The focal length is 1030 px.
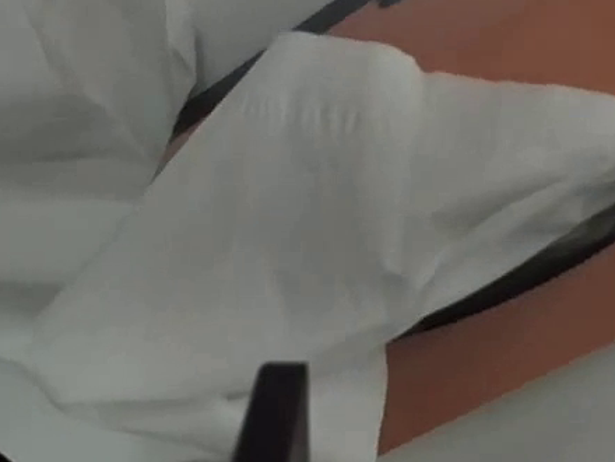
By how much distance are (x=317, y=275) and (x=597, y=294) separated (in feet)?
0.326

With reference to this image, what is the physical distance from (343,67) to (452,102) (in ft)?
0.101

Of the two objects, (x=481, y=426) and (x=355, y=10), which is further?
(x=481, y=426)

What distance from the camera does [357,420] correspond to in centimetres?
30.4

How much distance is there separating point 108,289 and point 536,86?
0.132 meters

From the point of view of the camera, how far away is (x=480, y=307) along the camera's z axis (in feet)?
1.055

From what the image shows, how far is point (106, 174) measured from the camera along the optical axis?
17.98 inches

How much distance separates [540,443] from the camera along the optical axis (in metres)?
0.526

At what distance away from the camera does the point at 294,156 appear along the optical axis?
281 mm

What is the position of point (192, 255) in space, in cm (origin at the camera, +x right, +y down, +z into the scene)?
(-3.2, 0.7, 28.9)

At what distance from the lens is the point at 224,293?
0.286 metres

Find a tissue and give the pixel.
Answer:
[334,203]

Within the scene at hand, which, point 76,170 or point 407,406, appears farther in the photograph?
point 76,170

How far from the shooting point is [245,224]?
28.5 cm

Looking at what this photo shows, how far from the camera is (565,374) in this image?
19.71 inches

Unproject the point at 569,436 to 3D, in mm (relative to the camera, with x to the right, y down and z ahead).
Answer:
(137, 107, 522)

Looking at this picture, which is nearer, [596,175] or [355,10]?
[596,175]

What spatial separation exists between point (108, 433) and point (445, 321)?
0.910 ft
